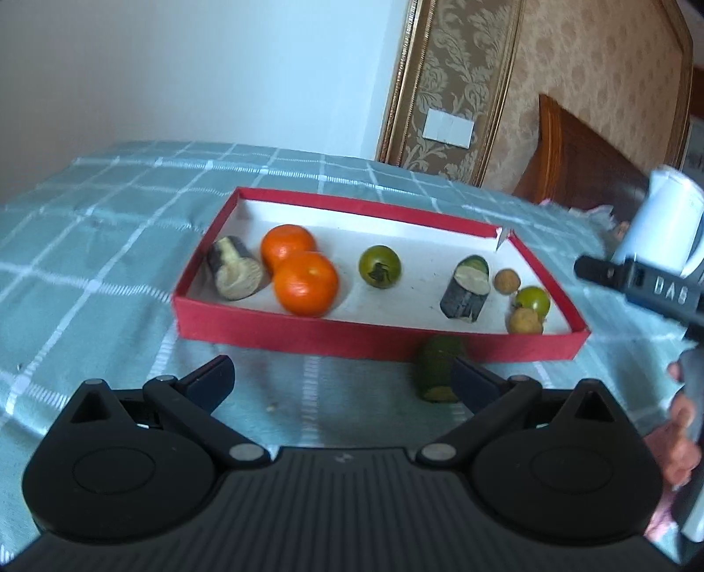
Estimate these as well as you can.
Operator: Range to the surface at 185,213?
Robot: Approx. 320 millimeters.
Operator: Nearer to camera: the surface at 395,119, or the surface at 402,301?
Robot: The surface at 402,301.
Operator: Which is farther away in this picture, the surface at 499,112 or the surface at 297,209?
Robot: The surface at 499,112.
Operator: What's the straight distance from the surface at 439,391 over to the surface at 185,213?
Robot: Approx. 300 millimeters.
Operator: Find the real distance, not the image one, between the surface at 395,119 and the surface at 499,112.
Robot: Approx. 393 millimeters.
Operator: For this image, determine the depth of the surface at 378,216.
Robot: Approx. 344 millimeters.
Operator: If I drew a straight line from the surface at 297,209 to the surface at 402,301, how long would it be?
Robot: Approx. 149 millimeters.
